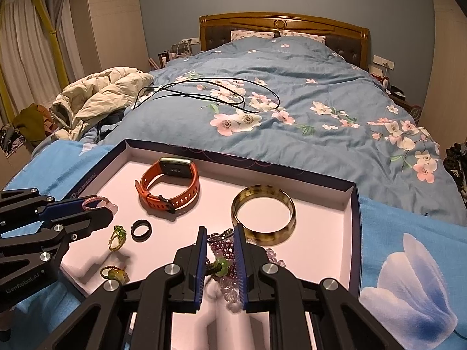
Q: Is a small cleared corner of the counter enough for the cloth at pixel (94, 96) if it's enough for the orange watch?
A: no
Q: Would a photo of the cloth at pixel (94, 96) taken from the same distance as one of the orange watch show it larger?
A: yes
